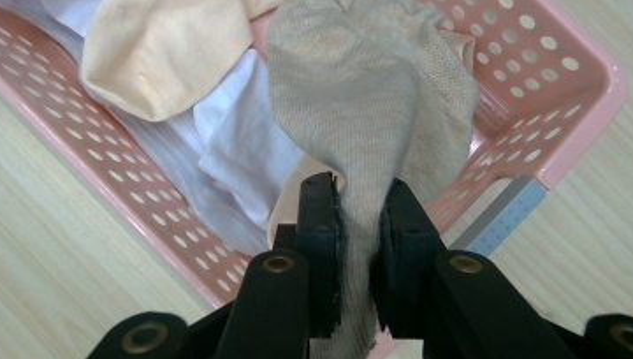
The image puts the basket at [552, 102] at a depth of 21 centimeters.
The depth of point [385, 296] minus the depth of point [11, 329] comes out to -18 centimeters.
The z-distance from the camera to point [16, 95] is 17 centimeters.
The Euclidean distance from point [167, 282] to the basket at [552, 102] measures 26 centimeters.
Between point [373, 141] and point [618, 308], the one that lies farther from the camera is point [618, 308].
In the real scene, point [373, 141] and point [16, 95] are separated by 17 centimeters, point to point.
